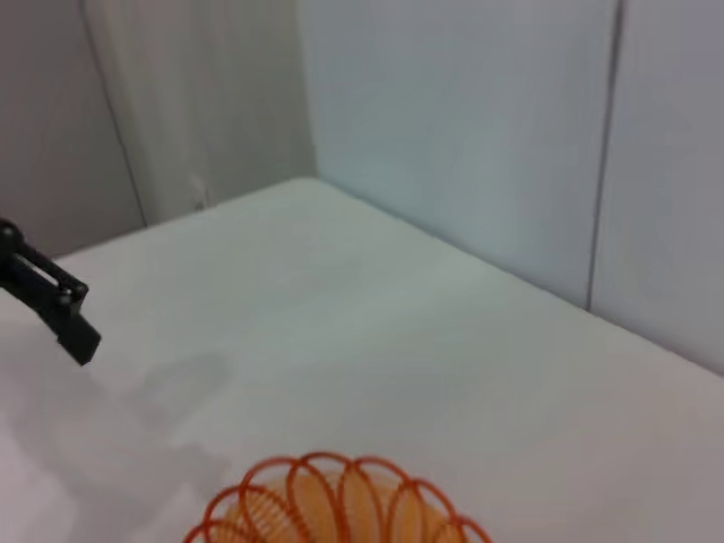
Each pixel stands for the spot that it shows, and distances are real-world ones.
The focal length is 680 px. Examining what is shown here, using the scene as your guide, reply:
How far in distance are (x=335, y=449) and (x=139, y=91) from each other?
50.06 inches

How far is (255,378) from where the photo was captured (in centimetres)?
51.5

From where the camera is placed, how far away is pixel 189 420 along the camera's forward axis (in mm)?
482

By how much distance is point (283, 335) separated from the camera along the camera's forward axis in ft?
1.837

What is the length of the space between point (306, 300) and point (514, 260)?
188mm

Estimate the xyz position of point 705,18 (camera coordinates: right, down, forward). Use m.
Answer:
(0.192, -0.146, 0.396)

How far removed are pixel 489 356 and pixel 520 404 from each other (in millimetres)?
55

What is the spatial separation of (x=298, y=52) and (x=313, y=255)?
245 millimetres

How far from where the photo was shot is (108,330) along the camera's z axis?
1.918ft

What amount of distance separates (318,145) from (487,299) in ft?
1.058

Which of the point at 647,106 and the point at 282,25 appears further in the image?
the point at 282,25

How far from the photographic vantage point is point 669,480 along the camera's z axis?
1.334 feet

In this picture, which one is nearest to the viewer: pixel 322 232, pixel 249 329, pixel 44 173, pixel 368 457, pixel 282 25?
pixel 368 457

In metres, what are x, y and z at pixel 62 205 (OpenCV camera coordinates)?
(-0.775, -0.173, 1.747)

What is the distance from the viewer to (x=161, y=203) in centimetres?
171.9

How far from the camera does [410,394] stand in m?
0.487

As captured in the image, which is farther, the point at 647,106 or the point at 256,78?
the point at 256,78

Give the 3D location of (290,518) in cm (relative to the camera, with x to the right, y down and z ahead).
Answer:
(-4.4, 13.5, 38.0)

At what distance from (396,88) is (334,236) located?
0.160 metres

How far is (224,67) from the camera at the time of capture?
44.89 inches

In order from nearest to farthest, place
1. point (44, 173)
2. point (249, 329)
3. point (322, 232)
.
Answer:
1. point (249, 329)
2. point (322, 232)
3. point (44, 173)

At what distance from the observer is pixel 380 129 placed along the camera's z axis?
2.254ft

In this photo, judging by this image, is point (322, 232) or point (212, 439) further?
point (322, 232)
